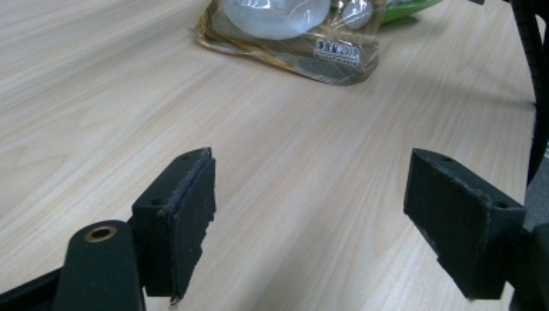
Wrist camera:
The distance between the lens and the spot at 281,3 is 0.228 m.
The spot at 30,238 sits 0.147 m from the camera.
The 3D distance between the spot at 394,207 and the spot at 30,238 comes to 0.185 m.
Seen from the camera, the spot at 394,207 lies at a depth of 0.177 m.
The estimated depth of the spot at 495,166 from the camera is 0.205 m.
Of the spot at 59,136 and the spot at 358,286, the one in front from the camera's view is the spot at 358,286.
